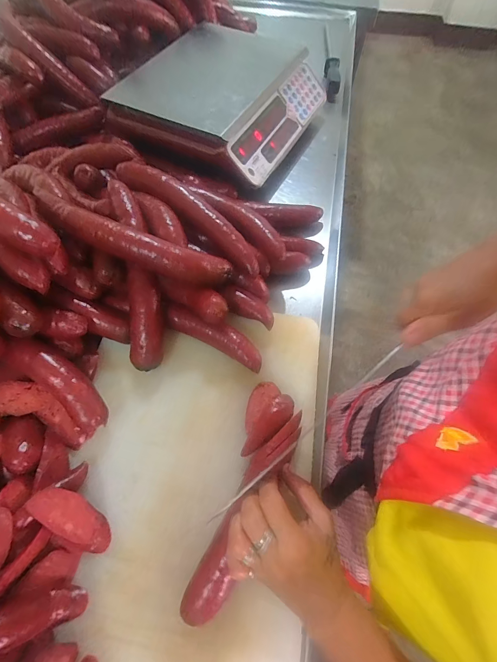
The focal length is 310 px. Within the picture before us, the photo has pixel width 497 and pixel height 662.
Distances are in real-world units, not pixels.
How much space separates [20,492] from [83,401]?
0.10 meters

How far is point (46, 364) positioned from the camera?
0.34 m

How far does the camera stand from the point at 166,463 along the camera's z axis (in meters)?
0.34

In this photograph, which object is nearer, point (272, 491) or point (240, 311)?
point (272, 491)

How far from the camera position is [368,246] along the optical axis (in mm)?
1624

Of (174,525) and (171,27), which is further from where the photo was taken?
(171,27)

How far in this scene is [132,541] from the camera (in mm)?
315

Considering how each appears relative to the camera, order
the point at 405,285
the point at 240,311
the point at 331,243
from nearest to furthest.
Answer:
the point at 240,311 < the point at 331,243 < the point at 405,285

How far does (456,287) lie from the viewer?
0.960 ft

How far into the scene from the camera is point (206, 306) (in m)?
0.36

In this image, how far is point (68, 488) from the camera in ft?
1.04

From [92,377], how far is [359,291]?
1.32 meters

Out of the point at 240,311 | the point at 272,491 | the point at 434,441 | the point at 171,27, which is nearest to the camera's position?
the point at 434,441

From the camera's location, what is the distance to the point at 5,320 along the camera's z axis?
32.3 cm

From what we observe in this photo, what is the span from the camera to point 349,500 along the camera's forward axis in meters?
0.41

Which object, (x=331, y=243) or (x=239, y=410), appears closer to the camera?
(x=239, y=410)

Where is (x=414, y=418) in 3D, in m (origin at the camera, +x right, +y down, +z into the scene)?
(0.129, 0.068, 0.238)

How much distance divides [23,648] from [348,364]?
1.25 m

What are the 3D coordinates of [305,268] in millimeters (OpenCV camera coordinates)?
(90, -100, 488)

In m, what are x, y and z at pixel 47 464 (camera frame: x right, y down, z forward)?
(-0.211, 0.140, 0.320)

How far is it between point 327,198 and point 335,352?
0.85m

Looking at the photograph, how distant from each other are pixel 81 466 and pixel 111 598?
0.13m

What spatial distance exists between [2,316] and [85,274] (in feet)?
0.32
